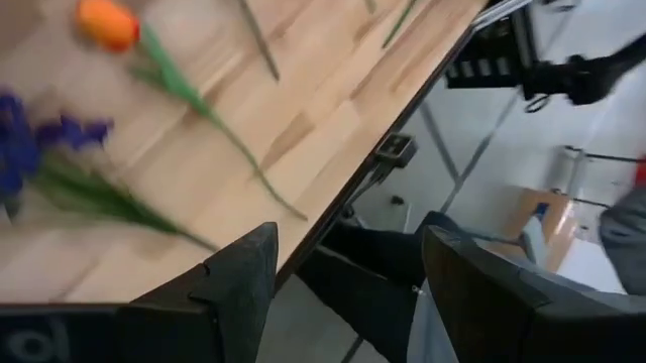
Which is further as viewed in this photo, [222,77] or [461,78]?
[461,78]

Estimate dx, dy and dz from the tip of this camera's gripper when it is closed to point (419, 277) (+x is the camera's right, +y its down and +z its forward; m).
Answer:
(0.264, 0.253, 0.838)

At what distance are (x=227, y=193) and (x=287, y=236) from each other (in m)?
0.11

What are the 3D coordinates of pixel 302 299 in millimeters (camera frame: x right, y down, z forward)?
(-107, 542, 1528)

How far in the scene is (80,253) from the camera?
303 mm

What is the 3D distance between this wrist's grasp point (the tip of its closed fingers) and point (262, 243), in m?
0.04

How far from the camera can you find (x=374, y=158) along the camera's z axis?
50.3 centimetres

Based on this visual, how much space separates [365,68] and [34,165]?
389 millimetres

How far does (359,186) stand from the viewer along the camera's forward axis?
503mm

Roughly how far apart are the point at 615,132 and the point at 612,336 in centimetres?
557.1

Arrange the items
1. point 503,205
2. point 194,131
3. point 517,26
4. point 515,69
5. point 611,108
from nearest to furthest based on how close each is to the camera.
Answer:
point 194,131 → point 517,26 → point 515,69 → point 503,205 → point 611,108

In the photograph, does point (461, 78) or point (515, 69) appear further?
point (461, 78)

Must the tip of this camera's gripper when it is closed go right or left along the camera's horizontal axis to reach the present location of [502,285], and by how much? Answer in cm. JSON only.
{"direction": "right", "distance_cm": 2.6}

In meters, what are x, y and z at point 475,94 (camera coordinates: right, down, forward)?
(1.027, -0.613, 2.216)

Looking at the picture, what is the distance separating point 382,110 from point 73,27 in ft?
1.24

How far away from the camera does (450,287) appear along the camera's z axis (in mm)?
86

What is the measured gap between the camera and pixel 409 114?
1.784 ft

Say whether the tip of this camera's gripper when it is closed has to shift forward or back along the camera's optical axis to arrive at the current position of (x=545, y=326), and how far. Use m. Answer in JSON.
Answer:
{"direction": "back", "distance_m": 0.055}

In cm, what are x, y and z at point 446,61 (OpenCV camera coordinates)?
(21.6, -21.9, 57.8)

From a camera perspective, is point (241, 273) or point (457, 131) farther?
point (457, 131)

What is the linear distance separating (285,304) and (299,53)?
128.8 centimetres

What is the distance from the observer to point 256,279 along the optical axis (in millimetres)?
81

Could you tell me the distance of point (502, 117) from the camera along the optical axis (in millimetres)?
2487

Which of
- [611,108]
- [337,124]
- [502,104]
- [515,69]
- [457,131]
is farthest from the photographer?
[611,108]

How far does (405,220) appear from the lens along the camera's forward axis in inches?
79.27

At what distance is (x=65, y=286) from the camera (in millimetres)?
301

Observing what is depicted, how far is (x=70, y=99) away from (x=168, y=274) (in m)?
0.20
